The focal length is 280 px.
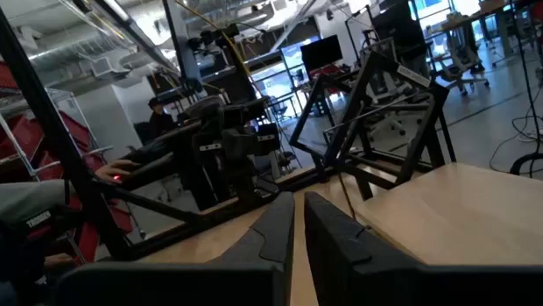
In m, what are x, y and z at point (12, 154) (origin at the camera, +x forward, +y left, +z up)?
(2.533, 2.333, -0.016)

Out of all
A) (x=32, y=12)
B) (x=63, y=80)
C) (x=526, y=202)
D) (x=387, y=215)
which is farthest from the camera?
(x=63, y=80)

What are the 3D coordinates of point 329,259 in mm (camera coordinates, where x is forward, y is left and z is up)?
(70, -14, -26)

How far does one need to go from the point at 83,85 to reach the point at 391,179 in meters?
4.91

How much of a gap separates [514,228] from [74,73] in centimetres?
519.9

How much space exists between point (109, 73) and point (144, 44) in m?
0.76

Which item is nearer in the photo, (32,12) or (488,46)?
(32,12)

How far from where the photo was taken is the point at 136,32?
383.0 cm

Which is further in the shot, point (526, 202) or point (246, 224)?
point (246, 224)

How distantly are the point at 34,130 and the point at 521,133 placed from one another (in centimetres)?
456.4

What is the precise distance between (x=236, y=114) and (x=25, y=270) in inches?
28.56

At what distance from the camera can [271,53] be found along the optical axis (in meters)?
4.57

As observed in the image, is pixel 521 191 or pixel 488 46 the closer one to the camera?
pixel 521 191

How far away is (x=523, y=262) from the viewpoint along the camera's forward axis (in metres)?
0.26

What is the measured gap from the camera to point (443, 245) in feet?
1.03

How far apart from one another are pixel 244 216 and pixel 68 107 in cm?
447.1

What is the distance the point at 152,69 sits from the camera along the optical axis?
4.66 metres

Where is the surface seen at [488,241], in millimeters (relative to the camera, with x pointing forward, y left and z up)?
(294, -227, -93)

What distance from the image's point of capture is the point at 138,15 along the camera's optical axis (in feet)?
13.01

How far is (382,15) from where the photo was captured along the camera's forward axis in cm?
422.2

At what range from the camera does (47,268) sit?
81.0 centimetres

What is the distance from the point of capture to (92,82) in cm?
426.0

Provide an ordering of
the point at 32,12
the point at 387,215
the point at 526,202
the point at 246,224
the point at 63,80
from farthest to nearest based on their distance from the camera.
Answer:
1. the point at 63,80
2. the point at 32,12
3. the point at 246,224
4. the point at 387,215
5. the point at 526,202
